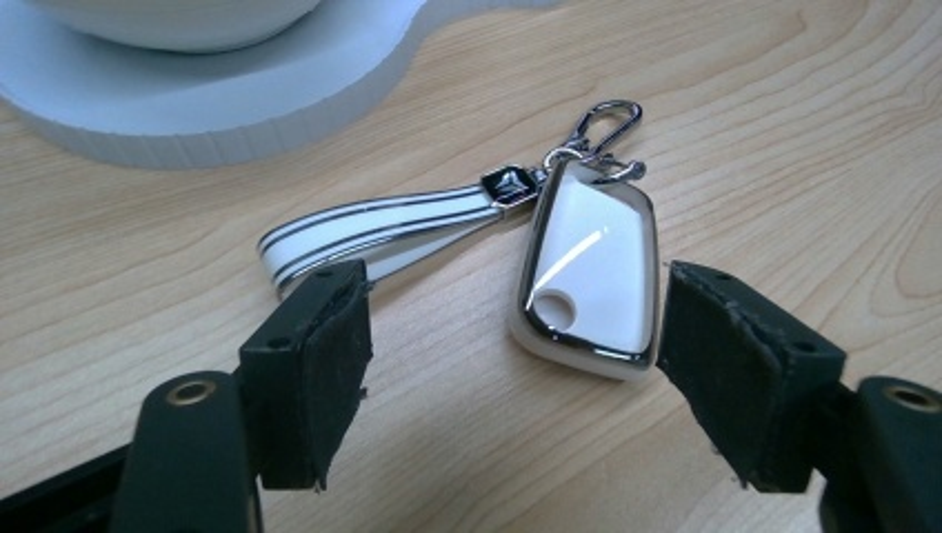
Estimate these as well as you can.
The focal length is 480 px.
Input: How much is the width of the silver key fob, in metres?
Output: about 0.039 m
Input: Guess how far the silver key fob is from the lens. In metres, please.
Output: about 0.130 m
